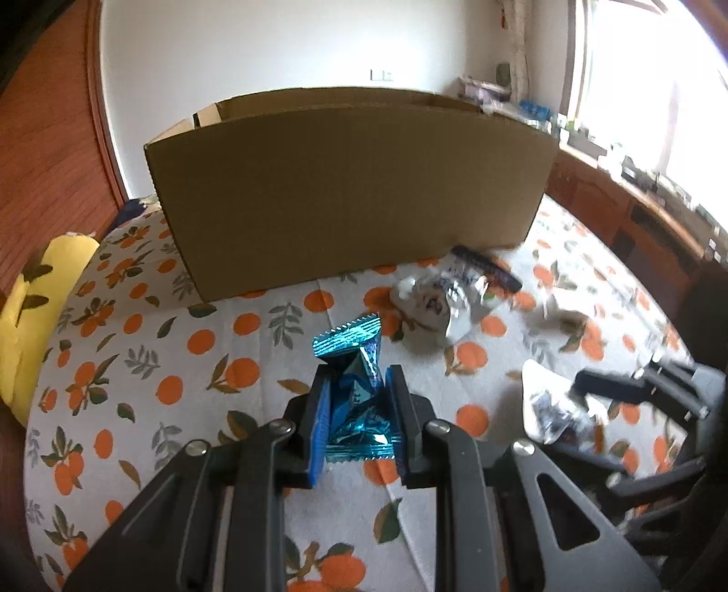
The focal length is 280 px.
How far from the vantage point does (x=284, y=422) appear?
80 millimetres

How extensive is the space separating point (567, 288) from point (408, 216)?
174 millimetres

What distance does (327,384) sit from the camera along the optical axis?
4.14 inches

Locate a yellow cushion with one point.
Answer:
[32,318]

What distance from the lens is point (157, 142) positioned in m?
0.10

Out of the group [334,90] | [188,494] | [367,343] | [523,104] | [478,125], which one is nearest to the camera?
[188,494]

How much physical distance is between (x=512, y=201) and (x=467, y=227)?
5.1 cm

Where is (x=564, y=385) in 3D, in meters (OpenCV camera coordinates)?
(0.131, 0.054, 0.140)

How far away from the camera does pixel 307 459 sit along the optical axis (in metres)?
0.07

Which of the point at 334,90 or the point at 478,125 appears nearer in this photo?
the point at 478,125

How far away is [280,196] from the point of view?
14.7 centimetres

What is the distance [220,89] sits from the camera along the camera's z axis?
4.069 ft

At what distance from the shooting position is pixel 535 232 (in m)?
0.28

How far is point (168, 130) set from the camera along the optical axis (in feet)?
0.40

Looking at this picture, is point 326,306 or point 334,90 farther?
point 334,90

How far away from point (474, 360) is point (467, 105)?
0.30 meters

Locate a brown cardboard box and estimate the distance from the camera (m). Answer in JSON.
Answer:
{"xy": [350, 191], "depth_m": 0.160}

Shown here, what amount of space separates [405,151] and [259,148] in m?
0.08

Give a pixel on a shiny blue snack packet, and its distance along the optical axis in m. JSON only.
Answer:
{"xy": [355, 364], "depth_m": 0.112}

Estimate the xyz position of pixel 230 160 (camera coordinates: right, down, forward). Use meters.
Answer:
(-0.068, -0.074, 0.121)
